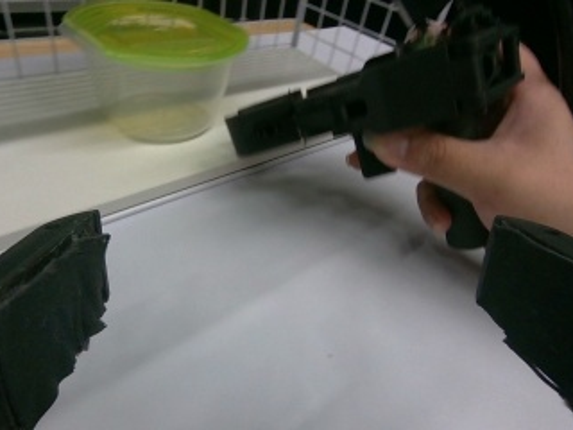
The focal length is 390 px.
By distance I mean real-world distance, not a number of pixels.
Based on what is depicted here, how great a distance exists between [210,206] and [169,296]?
0.231ft

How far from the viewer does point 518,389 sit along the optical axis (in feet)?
0.62

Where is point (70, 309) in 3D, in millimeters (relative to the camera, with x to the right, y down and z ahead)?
(-41, 18, 71)

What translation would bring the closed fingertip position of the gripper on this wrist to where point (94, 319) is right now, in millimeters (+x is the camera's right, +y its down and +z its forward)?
(-42, 15, -34)

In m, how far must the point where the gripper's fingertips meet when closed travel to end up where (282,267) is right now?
0.10

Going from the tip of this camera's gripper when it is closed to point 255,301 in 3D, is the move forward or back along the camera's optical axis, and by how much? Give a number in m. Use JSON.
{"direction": "forward", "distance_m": 0.079}

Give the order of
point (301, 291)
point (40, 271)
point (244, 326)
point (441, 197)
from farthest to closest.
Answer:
point (441, 197), point (301, 291), point (244, 326), point (40, 271)

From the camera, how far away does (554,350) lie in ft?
0.25

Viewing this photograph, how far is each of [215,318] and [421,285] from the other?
0.12 m

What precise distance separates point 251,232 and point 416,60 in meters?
0.12

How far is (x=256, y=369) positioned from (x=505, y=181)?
14.1cm

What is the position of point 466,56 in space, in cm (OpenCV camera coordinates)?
(7.2, -6.4, 16.2)

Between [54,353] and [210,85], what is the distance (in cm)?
20.2

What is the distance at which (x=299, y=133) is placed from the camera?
0.20 meters

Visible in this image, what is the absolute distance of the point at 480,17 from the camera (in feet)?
0.56

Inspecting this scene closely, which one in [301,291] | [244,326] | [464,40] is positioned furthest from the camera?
[301,291]

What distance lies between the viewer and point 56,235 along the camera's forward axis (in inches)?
2.85

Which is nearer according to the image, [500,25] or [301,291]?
[500,25]

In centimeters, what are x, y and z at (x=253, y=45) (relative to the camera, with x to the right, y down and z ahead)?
(-3.6, -18.3, 41.7)

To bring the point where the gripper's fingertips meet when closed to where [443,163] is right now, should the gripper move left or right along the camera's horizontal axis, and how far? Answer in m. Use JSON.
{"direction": "right", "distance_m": 0.074}

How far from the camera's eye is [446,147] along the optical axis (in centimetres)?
19.1

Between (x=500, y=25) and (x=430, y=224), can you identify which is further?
(x=430, y=224)

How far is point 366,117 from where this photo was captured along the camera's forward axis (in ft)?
0.59

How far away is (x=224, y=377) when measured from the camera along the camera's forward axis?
161 millimetres

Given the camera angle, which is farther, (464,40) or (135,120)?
(135,120)

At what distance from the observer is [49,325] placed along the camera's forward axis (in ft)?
0.21
